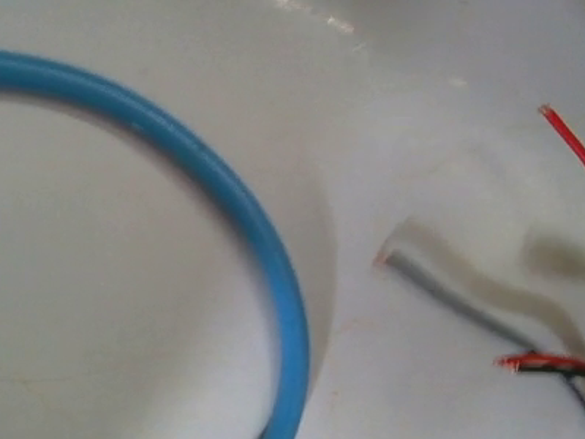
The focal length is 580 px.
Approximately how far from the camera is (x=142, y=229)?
15.0 centimetres

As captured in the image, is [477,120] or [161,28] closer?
[161,28]

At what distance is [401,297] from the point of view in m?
0.183

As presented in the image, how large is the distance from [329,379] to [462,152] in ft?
0.286

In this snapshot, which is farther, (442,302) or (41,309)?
(442,302)

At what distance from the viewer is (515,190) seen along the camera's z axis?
204 mm

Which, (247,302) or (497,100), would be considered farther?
(497,100)

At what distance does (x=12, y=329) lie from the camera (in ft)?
0.448

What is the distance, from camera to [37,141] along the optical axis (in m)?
0.141

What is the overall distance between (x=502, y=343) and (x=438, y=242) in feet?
0.152

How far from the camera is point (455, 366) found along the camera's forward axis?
192 millimetres

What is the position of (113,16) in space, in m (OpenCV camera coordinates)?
(-0.045, -0.051, 0.149)

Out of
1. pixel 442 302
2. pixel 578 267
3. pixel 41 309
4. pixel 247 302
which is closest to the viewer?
pixel 41 309

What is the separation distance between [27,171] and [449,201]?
12.7 cm

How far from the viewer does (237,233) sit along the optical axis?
0.160 m

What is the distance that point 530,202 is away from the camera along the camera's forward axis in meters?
0.206

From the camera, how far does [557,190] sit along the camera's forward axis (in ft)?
0.696

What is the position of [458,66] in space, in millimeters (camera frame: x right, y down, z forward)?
(55, -50, 194)

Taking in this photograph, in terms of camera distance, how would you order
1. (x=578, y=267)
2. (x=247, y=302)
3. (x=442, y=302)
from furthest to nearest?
1. (x=578, y=267)
2. (x=442, y=302)
3. (x=247, y=302)

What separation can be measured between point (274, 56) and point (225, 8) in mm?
18

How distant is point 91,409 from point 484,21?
0.173m

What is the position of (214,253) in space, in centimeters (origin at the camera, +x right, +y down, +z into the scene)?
(-2.1, 1.0, 15.8)

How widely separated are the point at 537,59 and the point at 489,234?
0.066 meters
